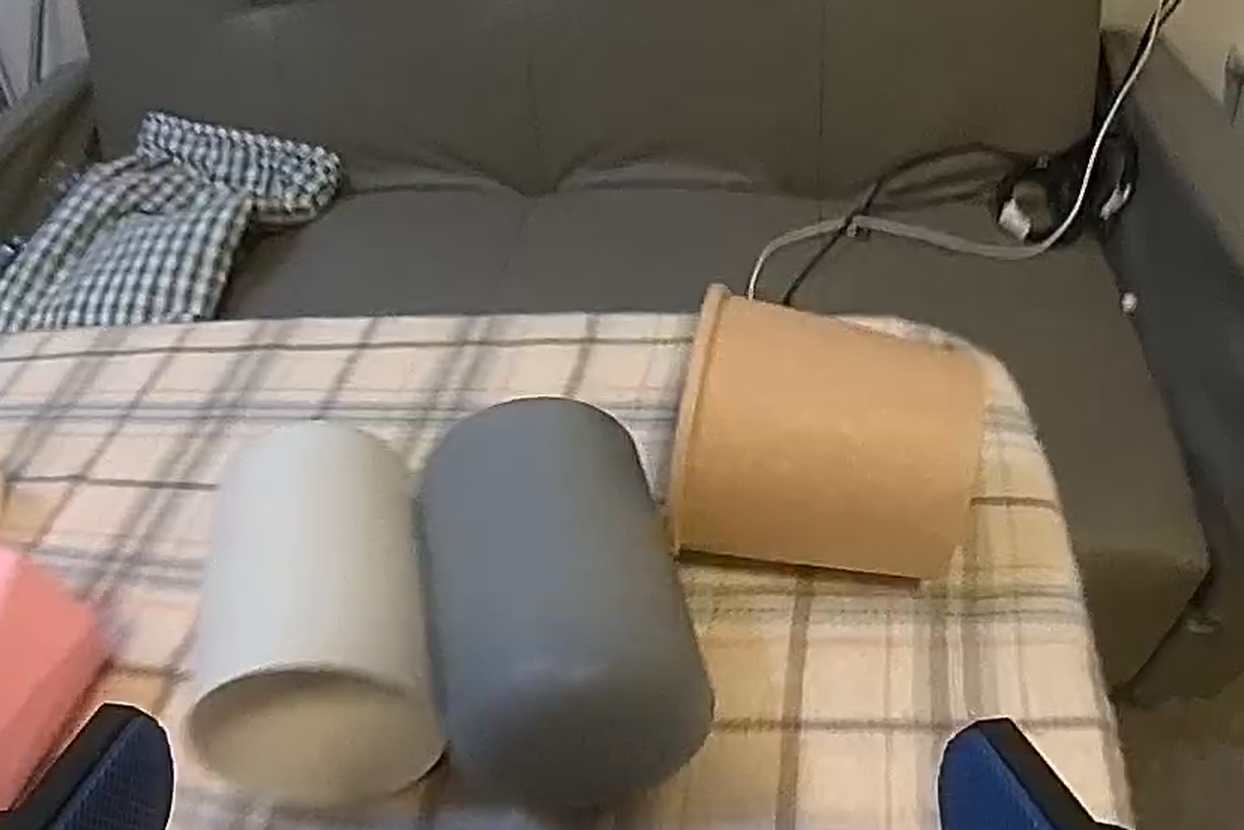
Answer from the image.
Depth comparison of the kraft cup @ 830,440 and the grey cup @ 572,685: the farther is the kraft cup.
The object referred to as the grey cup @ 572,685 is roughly 11.8 cm long.
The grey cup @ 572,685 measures 6.6 cm across.
